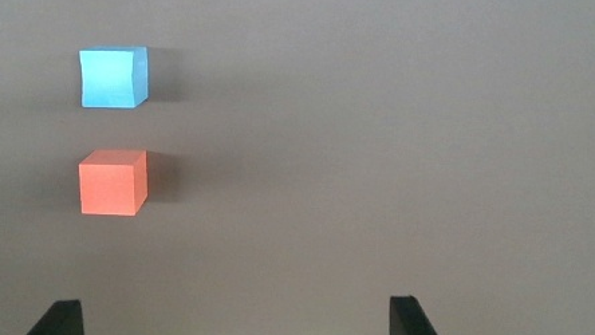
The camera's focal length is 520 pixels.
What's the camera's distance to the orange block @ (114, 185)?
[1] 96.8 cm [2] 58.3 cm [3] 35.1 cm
2
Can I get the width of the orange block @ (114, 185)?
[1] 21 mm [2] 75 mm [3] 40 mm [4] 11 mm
2
